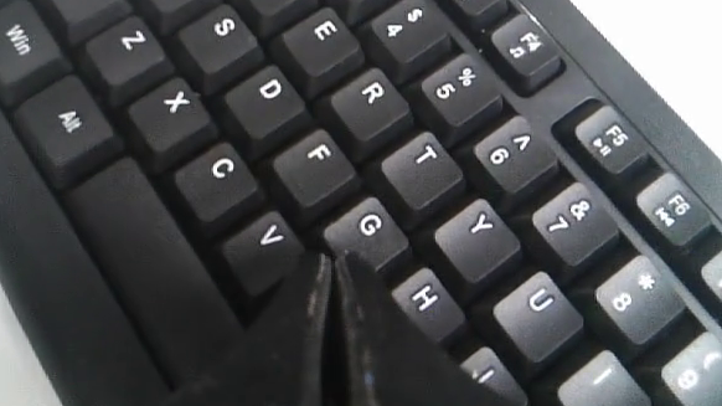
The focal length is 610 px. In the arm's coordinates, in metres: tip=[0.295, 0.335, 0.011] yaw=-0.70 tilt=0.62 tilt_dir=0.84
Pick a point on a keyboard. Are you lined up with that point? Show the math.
Keyboard: at (196, 85)
Going straight down, the gripper lands at: (330, 331)
Offset right in the picture ≈ -0.031 m
Offset up in the picture ≈ 0.054 m
Picture right, in the arm's axes = (cos(yaw), sin(yaw)) = (cos(-0.70), sin(-0.70)) = (0.765, -0.644)
Picture up, in the arm's axes = (-sin(yaw), cos(yaw)) = (0.644, 0.765)
Move = offset right × picture right + offset up × picture up = -0.031 × (0.765, -0.644) + 0.054 × (0.644, 0.765) = (0.011, 0.061) m
Target = tip + move = (0.295, 0.335) + (0.011, 0.061) = (0.306, 0.396) m
Length of the move = √(0.011² + 0.061²) = 0.062 m
Lined up (within 0.02 m)? 0.062 ≥ 0.02, so no
